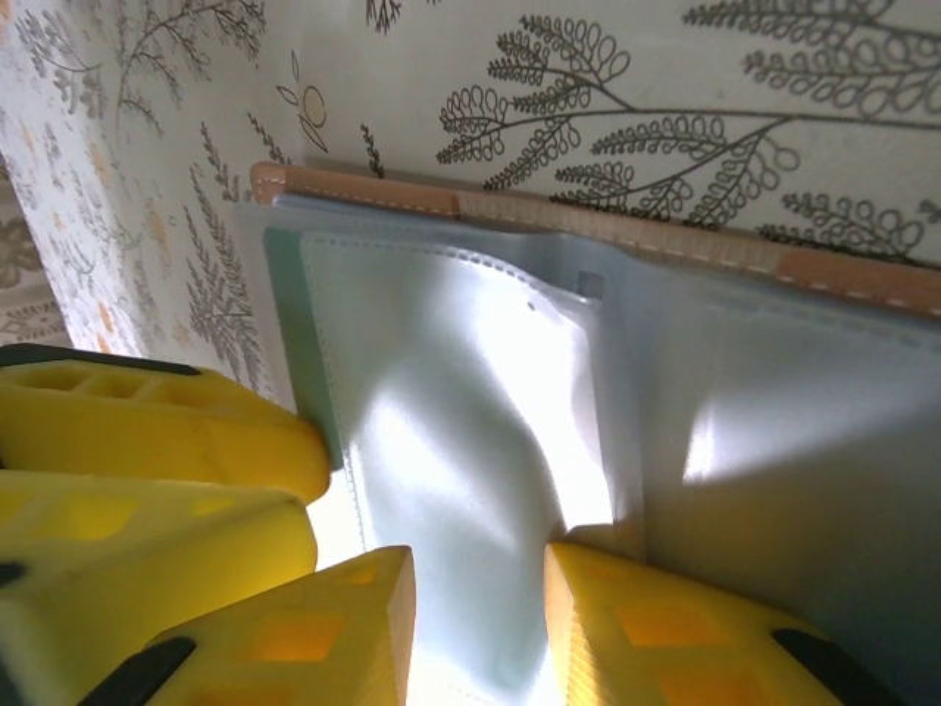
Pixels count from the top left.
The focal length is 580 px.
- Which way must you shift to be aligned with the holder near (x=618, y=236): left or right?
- right
